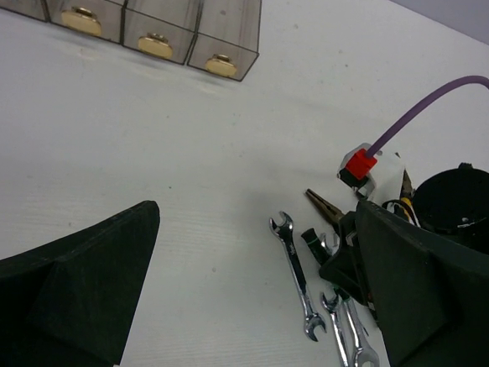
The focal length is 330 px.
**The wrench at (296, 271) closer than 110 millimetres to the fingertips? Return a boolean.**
False

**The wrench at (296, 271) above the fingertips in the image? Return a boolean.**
False

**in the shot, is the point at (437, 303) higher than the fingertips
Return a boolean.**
False

